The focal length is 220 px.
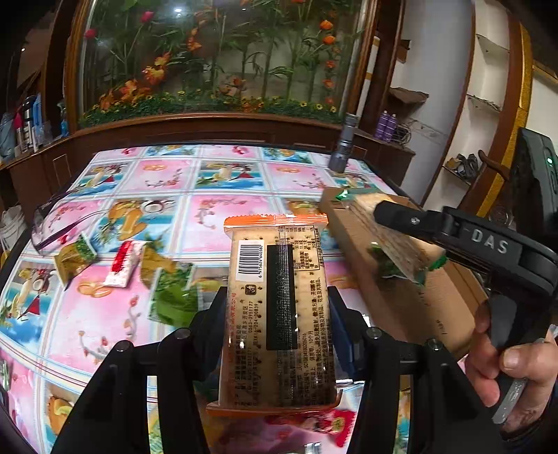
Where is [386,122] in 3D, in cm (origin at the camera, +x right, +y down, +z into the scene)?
(76.2, -79.0, 121.5)

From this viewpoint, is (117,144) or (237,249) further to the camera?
(117,144)

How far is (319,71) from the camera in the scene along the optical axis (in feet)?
3.526

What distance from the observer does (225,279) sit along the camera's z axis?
0.705 feet

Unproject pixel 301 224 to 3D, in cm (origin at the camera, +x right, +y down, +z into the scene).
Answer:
(1.4, -0.7, 13.4)

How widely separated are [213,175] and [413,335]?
1.351ft

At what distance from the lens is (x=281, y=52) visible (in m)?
0.940

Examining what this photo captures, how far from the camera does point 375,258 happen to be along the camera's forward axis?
0.898ft

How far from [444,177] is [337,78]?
952mm

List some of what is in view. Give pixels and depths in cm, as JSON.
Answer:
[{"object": "orange-edged cracker pack", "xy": [279, 314], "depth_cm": 10.0}]

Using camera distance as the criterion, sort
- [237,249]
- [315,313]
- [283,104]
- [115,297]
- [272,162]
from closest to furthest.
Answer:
[315,313]
[237,249]
[115,297]
[272,162]
[283,104]

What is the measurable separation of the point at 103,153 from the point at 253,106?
945mm

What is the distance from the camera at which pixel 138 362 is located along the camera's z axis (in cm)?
6.0

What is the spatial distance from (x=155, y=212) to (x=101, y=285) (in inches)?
5.52

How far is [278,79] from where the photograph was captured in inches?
41.80

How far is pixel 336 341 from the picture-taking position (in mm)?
88

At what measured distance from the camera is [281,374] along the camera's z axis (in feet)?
0.273

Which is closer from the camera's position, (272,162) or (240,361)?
(240,361)
